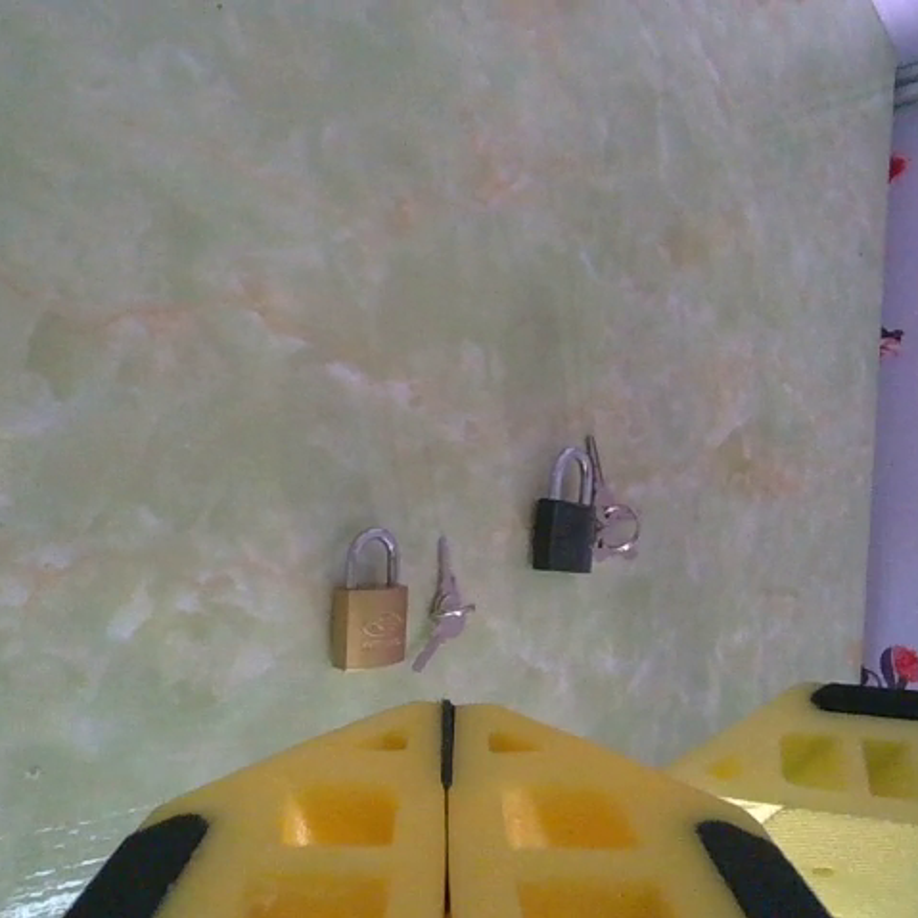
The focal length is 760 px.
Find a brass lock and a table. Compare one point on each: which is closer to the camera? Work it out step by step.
Brass lock: pixel (370, 623), depth ≈ 22.8 cm
Table: pixel (115, 288), depth ≈ 18.2 cm
Compare the depths: 18.2 < 22.8
Closer: table
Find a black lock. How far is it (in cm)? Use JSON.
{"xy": [560, 537], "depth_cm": 29.6}
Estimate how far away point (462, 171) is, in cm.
26.9
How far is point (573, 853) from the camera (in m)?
0.058
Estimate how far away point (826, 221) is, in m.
0.550
